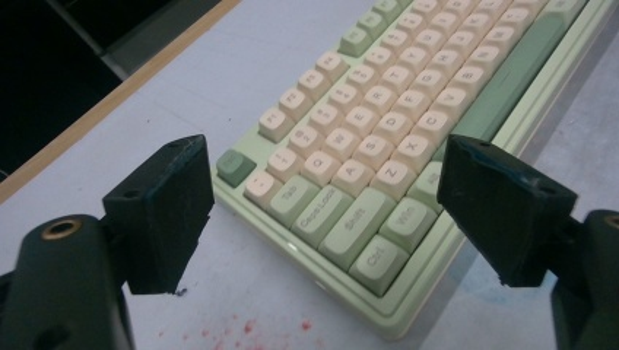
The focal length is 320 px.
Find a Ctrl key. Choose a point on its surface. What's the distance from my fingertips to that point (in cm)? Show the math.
Where the fingertips would meet: pixel (323, 161), depth ≈ 10.8 cm
Ctrl key: pixel (381, 260), depth ≈ 13.5 cm
Ahead = object depth − fingertip depth = 13.5 − 10.8 = 2.7 cm
Right of the fingertips ≈ 2.6 cm
Down from the fingertips ≈ 4.1 cm
Distance = √(ahead² + right² + down²) = √(2.7² + 2.6² + 4.1²) = 5.6 cm
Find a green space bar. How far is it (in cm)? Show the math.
Position in the image: (481, 123)
Opposite edges: (498, 68), (526, 89)
Size in pixels = √((526 − 498)² + (89 − 68)²) = 35 px
Real size ≈ 1.8 cm
Depth = focal length × real size ÷ size in pixels = 320 × 1.8 ÷ 35 = 16.5 cm
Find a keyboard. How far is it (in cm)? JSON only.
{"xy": [437, 69], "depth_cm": 19.0}
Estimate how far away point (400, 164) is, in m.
0.158
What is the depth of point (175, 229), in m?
0.081
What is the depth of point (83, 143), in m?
0.340
